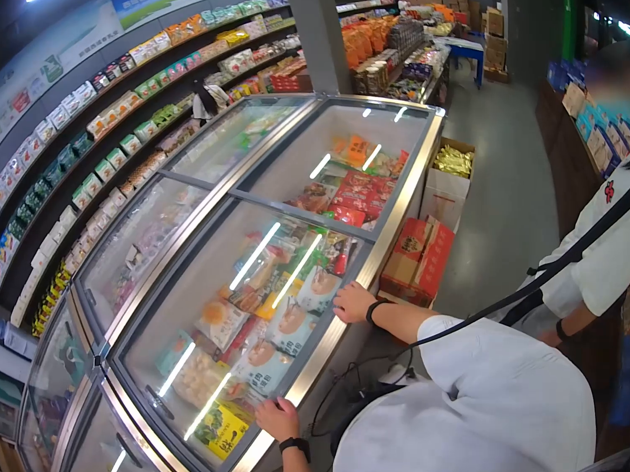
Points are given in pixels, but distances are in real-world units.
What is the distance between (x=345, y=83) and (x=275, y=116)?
0.521 meters

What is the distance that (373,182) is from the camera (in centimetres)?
147.8

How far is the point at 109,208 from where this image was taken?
2468mm

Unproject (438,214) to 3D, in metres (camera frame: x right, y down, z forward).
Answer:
(0.632, -0.111, 1.213)

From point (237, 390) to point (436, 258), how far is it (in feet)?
2.901

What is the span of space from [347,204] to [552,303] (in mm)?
1080

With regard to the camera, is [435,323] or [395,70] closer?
[435,323]

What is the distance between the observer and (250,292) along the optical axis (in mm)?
1158

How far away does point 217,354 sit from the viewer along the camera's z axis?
102.3cm

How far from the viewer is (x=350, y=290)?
26.81 inches

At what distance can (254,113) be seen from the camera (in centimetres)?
323.6

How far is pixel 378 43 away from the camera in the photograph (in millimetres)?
1719

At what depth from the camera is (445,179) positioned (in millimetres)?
1087

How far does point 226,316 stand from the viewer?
108.1 centimetres

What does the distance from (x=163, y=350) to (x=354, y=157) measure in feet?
4.863

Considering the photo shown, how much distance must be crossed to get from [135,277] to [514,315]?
6.264 ft

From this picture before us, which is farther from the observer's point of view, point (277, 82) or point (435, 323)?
point (277, 82)

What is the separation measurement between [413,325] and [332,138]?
1.401 meters

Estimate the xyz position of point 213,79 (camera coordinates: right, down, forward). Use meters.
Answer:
(-1.452, -2.252, 2.999)

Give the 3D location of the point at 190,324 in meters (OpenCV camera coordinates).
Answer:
(-0.601, 0.424, 1.082)
